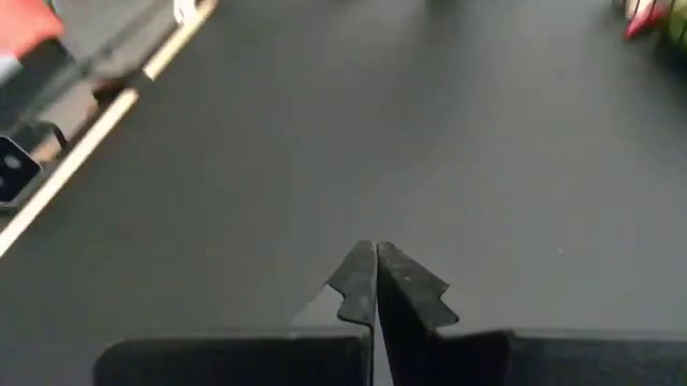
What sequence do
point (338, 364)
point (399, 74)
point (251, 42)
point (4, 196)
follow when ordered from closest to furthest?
point (338, 364) → point (4, 196) → point (399, 74) → point (251, 42)

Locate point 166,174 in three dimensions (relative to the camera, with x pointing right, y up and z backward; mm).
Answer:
(-149, 17, -289)

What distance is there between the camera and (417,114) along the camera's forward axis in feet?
1.02

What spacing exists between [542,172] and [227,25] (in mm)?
417

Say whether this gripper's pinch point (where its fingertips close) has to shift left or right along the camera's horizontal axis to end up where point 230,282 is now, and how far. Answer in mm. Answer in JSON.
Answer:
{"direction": "left", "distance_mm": 84}

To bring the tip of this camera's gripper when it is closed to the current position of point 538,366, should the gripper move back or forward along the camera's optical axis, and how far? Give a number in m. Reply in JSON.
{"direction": "back", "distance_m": 0.073}

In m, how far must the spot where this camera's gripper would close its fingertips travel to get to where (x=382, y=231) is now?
0.13

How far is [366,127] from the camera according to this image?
1.003 feet

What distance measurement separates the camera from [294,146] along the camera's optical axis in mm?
297

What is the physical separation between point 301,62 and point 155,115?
159 millimetres

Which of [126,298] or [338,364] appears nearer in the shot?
[338,364]

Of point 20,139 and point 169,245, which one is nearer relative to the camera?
point 169,245

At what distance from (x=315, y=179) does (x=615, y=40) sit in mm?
349

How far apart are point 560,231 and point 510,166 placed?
6.1cm

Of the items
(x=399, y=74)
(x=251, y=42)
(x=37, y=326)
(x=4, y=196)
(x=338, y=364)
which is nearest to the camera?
(x=338, y=364)

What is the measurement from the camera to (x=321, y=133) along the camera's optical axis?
306 millimetres

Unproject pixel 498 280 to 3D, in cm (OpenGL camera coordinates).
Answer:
(9.2, -5.2, -21.0)

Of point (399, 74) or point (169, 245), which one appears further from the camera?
point (399, 74)

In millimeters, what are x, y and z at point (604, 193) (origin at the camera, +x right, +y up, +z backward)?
(181, 1, -242)

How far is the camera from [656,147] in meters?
0.26

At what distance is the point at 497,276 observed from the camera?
21.2 cm

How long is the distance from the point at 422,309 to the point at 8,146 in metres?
0.34

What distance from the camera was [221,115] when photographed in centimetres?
33.4

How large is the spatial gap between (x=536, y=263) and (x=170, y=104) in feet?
1.16

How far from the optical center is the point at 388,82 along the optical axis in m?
0.34

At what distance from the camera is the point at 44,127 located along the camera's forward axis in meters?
0.30

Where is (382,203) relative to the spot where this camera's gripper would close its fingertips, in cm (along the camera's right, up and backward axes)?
(1.6, 1.2, -14.4)
